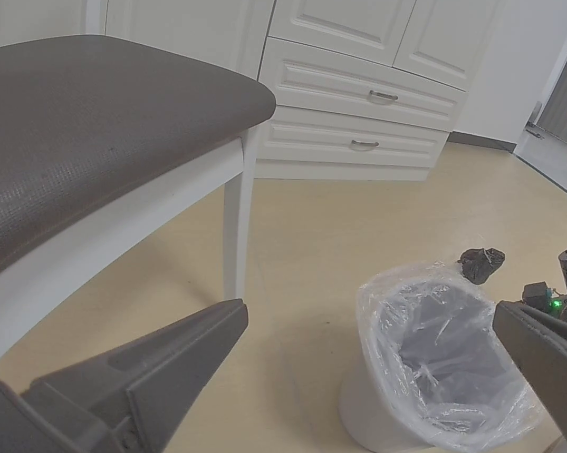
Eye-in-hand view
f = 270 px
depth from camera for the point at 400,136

approximately 35.2 inches

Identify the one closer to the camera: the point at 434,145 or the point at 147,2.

the point at 147,2

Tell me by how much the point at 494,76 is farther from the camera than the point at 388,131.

approximately 18.1 inches

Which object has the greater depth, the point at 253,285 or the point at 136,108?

the point at 253,285

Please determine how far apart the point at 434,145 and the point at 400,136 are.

approximately 7.7 inches

